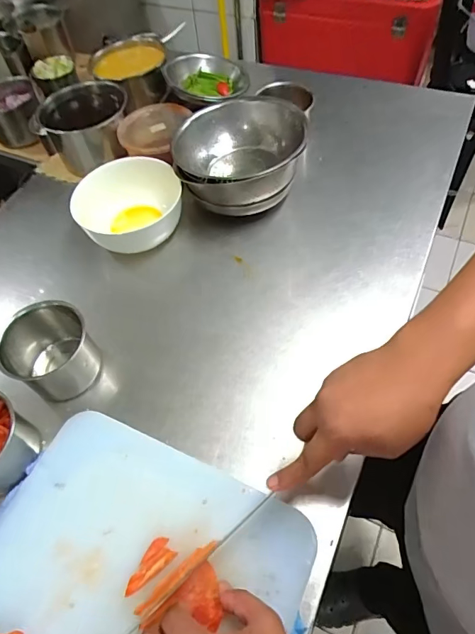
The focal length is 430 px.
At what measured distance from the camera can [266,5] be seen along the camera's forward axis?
1.64m

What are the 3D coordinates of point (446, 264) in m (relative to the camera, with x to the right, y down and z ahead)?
(0.894, -0.222, 1.819)

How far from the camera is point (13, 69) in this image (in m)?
1.09

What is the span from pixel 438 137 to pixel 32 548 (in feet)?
3.21

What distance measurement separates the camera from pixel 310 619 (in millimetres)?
452

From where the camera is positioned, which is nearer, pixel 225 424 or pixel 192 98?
pixel 225 424

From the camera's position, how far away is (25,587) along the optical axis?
1.496 feet

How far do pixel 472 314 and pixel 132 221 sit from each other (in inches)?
22.78

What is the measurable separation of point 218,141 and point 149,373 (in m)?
0.46

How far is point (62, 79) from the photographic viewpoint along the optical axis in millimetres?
1067

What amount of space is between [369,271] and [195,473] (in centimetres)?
41.5

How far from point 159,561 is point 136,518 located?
2.18 inches

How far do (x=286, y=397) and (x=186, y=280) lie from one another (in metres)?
0.26

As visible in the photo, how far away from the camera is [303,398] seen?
0.58 meters

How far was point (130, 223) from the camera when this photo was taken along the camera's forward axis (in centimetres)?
75.9

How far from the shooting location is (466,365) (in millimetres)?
356

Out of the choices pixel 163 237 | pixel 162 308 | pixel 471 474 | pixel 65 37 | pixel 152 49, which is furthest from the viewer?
pixel 65 37

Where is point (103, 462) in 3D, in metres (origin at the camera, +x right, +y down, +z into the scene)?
(-0.165, 0.179, 0.527)

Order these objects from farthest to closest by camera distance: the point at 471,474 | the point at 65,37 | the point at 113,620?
the point at 65,37, the point at 113,620, the point at 471,474

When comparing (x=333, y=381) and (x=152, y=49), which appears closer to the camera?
(x=333, y=381)

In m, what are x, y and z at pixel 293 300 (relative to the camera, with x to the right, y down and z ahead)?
(0.089, -0.026, 0.670)

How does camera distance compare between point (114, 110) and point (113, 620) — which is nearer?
point (113, 620)

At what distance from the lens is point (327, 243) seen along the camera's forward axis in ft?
2.39
